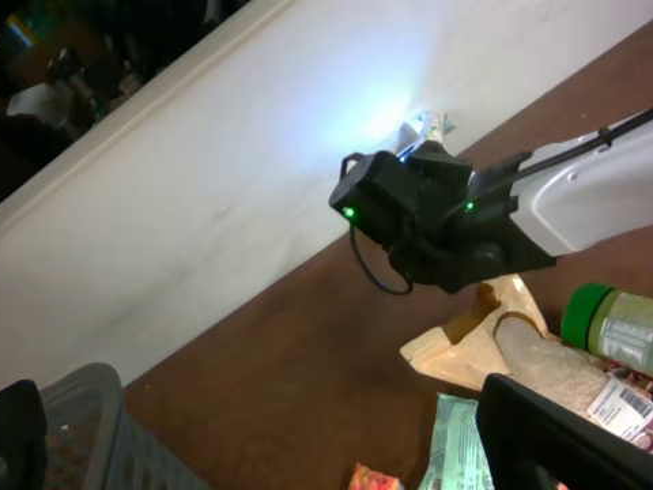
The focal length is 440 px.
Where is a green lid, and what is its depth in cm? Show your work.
Location: (591, 293)
Edge pixels: (570, 344), (595, 283)
Apparent size = √((595 − 570)² + (344 − 283)²) = 66 px
Real size ≈ 6.2 cm
Distance from the camera = focal length × real size ÷ apparent size = 440 × 6.2 ÷ 66 = 41.3 cm
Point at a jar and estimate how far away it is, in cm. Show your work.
Location: (633, 328)
Edge pixels: (620, 363), (642, 297)
Apparent size = √((642 − 620)² + (363 − 297)²) = 70 px
Real size ≈ 6.1 cm
Distance from the camera = focal length × real size ÷ apparent size = 440 × 6.1 ÷ 70 = 38.3 cm
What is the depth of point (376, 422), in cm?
51.7
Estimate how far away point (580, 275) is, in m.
0.50
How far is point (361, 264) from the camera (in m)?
0.71
